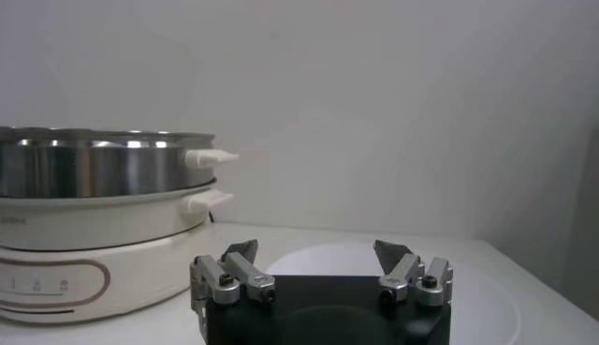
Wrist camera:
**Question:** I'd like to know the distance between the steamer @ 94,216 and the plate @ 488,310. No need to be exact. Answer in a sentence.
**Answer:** As the crow flies, the steamer @ 94,216 to the plate @ 488,310 is 493 mm.

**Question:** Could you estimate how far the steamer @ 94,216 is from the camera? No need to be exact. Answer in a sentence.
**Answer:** The steamer @ 94,216 sits 342 mm from the camera.

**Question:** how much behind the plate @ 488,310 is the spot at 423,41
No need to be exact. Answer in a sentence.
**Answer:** In this image, the spot at 423,41 is behind the plate @ 488,310 by roughly 291 mm.

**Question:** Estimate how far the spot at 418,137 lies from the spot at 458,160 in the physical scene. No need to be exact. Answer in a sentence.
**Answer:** Measured point to point, the spot at 458,160 and the spot at 418,137 are 105 mm apart.

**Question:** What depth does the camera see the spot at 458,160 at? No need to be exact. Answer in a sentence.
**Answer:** The estimated depth of the spot at 458,160 from the camera is 707 mm.

